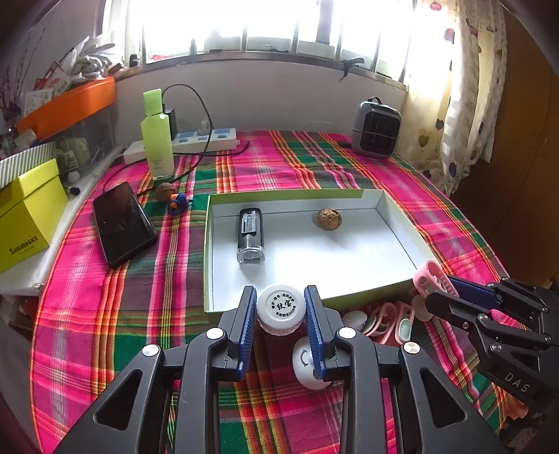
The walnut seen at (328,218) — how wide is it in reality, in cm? Roughly 3 cm
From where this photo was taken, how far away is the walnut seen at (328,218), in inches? Roughly 10 in
